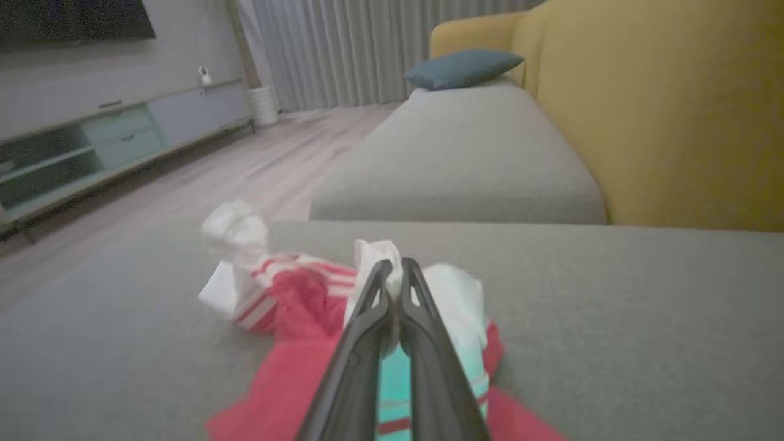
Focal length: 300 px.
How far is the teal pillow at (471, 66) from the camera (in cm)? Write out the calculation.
Real size ≈ 52.1 cm
Endpoints: (412, 82), (517, 55)
Apparent size = sqrt((517 - 412)^2 + (82 - 55)^2) = 108 px
Depth = focal length * real size / apparent size = 300 * 52.1 / 108 = 144.7 cm
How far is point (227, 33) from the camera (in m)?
2.925
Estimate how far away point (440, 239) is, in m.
0.341
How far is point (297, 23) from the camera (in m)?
3.274
